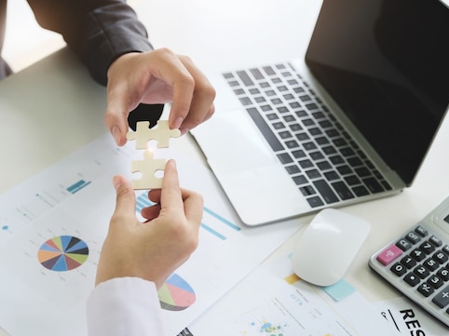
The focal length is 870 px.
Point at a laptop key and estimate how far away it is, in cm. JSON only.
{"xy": [265, 129], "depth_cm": 114.9}
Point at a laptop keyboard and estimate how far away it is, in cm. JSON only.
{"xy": [306, 136], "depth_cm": 114.4}
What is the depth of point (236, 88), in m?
1.198
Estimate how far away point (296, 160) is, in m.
1.109
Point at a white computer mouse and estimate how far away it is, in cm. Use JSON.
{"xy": [329, 247], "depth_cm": 99.7}
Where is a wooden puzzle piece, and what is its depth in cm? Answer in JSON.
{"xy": [152, 134], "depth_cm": 97.4}
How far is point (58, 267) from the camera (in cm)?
97.0
